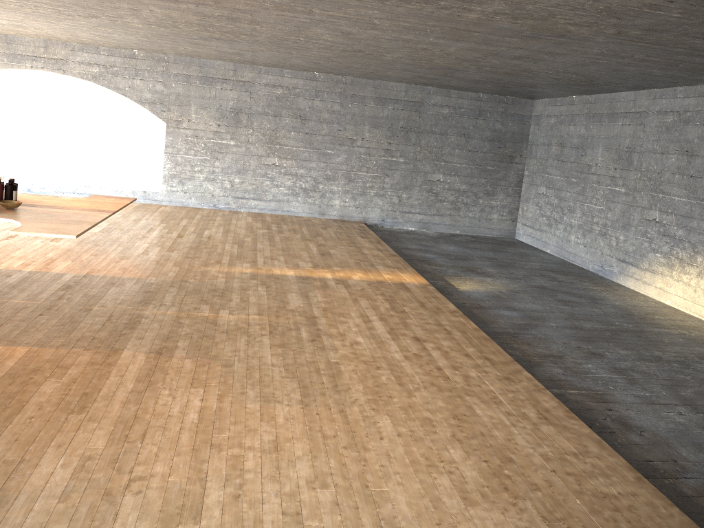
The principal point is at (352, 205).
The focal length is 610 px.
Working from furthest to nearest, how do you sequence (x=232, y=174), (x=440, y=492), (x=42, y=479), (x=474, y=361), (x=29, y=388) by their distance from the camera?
1. (x=232, y=174)
2. (x=474, y=361)
3. (x=29, y=388)
4. (x=440, y=492)
5. (x=42, y=479)

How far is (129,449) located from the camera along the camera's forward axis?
2745 millimetres

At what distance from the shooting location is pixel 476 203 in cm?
1125

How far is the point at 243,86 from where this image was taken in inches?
407

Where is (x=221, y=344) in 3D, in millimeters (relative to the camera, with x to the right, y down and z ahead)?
(-897, 957, 4157)

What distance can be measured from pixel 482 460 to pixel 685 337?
390 cm

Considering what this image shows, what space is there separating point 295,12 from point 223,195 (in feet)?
18.8

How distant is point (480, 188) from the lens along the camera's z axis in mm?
11229

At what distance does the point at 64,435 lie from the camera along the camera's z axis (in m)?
2.81

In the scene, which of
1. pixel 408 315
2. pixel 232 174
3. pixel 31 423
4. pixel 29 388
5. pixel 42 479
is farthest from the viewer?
pixel 232 174

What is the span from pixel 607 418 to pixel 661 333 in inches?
99.4

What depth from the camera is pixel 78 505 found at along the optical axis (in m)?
2.33

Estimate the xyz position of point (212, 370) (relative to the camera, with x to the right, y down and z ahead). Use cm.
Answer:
(-85, 101, 371)

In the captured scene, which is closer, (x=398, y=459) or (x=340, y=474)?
(x=340, y=474)

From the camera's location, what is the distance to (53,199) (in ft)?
16.2

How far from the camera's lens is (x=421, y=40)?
6.00m

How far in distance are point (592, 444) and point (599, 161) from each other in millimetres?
6407

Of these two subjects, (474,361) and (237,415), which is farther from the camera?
(474,361)

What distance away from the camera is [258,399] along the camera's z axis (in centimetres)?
339

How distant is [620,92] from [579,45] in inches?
144

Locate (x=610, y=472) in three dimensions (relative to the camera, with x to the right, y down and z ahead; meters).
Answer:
(1.28, 1.32, 3.00)

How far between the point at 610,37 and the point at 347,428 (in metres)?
3.71

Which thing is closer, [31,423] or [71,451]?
[71,451]
